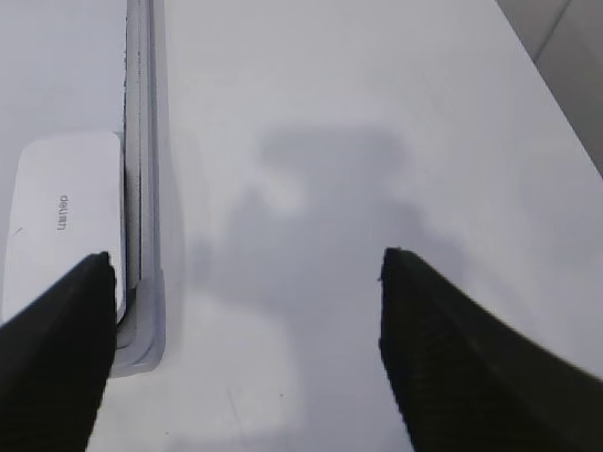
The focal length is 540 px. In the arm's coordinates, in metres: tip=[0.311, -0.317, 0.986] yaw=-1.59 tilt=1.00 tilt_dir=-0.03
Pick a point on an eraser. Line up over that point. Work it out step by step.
Eraser: pixel (63, 220)
Where the gripper would land: (233, 424)
Gap right in the image ≈ -0.096 m
Gap up in the image ≈ 0.101 m
Image right, in the arm's axes = (cos(yaw), sin(yaw)) = (cos(-1.59), sin(-1.59)) = (-0.019, -1.000)
Image up, in the arm's axes = (-sin(yaw), cos(yaw)) = (1.000, -0.019)
Move = gap right · image right + gap up · image up = -0.096 · (-0.019, -1.000) + 0.101 · (1.000, -0.019) = (0.103, 0.094) m
Goal = tip + move = (0.311, -0.317) + (0.103, 0.094) = (0.414, -0.223) m
Distance to move = √(0.103² + 0.094²) = 0.139 m
Lined up already (within 0.02 m)? 0.139 ≥ 0.02, so no
